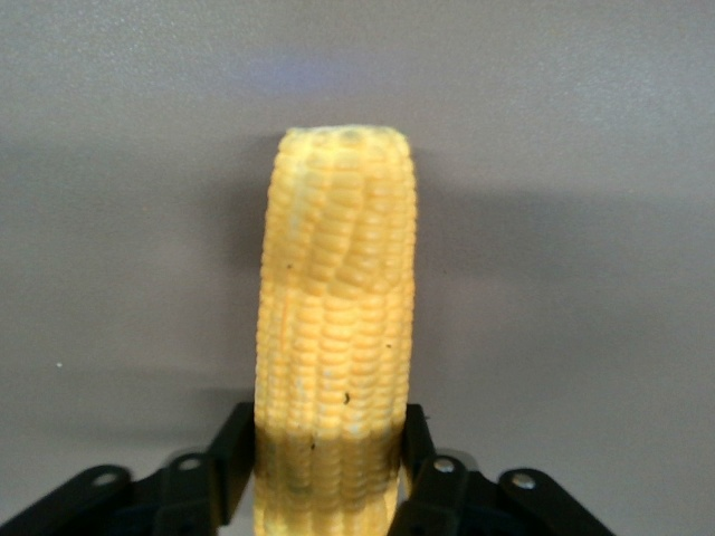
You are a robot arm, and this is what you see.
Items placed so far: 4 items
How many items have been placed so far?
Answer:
So far, 4 items have been placed.
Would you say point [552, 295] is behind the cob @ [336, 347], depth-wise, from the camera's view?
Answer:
yep
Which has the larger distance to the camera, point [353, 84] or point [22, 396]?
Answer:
point [22, 396]
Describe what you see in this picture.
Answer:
A yellow ear of corn without its husk stands upright between two black gripper fingers. A few small dark specks are on its kernels. Behind it is a plain grey surface with soft shadows.
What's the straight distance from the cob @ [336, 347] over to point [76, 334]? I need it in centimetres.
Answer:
about 10.0 cm
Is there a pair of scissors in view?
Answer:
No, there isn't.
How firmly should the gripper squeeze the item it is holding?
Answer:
Gently, to avoid crushing the kernels.
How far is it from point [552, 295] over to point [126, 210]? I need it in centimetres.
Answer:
about 15.5 cm
